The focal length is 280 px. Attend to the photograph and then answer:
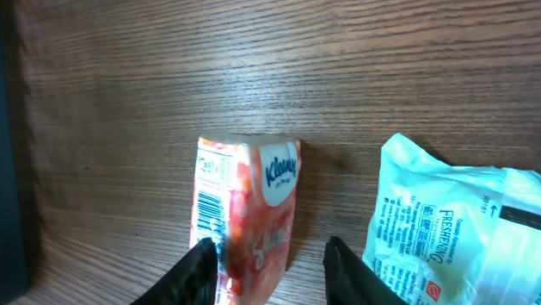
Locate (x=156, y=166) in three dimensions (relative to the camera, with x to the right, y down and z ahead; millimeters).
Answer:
(-72, 9, 178)

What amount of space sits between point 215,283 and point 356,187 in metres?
0.074

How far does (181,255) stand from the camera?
176 mm

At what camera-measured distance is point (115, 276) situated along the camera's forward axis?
204 millimetres

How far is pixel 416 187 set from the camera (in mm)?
97

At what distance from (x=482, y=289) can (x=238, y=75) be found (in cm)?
13.3

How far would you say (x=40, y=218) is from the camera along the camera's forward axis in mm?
236

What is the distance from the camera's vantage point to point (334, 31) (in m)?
0.127

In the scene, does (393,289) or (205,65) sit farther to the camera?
(205,65)

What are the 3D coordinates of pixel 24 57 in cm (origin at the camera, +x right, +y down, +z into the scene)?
(-19.9, -7.7, 22.5)

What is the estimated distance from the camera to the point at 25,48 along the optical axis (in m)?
0.224

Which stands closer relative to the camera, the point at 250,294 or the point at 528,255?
the point at 528,255

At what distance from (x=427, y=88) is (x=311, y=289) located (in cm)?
11.0

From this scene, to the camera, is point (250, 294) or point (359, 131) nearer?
point (250, 294)

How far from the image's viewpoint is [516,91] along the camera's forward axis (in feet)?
0.335

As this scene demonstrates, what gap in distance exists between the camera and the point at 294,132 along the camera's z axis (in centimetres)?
13.9

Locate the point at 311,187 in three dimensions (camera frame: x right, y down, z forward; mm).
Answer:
(20, 17, 137)

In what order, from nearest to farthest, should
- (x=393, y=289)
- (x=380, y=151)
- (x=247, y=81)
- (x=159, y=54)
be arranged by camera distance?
(x=393, y=289)
(x=380, y=151)
(x=247, y=81)
(x=159, y=54)

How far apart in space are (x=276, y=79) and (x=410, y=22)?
2.48 inches

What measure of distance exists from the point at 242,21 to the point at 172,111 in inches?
2.61

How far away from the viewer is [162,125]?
0.566 ft

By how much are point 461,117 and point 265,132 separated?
0.086m

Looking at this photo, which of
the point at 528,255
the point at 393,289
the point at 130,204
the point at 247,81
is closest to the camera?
the point at 528,255
